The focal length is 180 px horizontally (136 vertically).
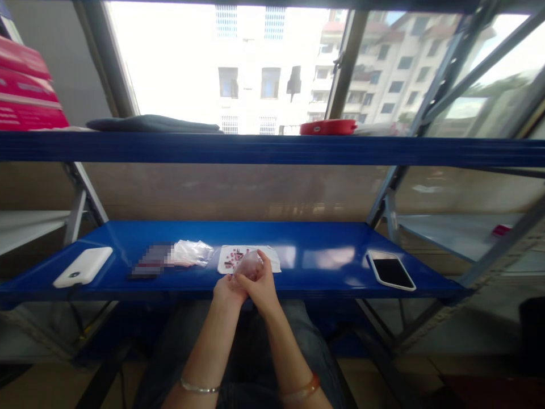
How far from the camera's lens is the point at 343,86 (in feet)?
2.479

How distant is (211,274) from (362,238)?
2.266 ft

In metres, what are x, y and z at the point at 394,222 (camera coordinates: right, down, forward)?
(0.450, 0.089, 0.746)

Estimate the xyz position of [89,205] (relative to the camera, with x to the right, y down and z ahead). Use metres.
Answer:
(-0.728, 0.006, 0.633)

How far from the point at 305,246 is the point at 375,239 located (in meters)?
0.331

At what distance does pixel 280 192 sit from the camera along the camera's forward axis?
3.248 ft

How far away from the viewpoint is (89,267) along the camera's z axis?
0.393m

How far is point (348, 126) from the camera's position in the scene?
0.918 ft

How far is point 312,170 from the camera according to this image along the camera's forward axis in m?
0.902

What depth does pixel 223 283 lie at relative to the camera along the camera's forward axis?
344 millimetres

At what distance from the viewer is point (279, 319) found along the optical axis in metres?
0.299

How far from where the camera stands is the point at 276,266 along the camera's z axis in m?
0.494

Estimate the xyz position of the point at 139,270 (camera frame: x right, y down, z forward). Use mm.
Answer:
(-334, 222, 412)

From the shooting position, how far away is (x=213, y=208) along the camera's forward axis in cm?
108.4
